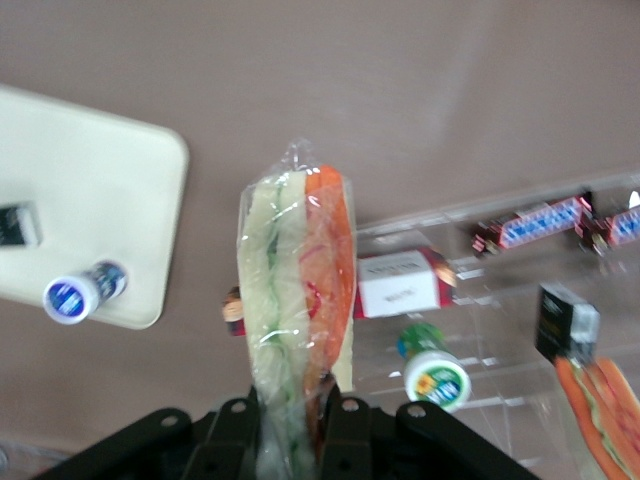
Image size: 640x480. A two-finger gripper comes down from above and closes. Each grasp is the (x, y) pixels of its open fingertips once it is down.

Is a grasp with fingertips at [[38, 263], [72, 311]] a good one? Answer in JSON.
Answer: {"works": false, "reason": "finger_hits_object"}

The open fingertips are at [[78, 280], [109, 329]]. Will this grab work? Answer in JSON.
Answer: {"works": false, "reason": "finger_hits_object"}

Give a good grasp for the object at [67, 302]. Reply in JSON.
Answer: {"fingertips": [[66, 265], [99, 319]]}

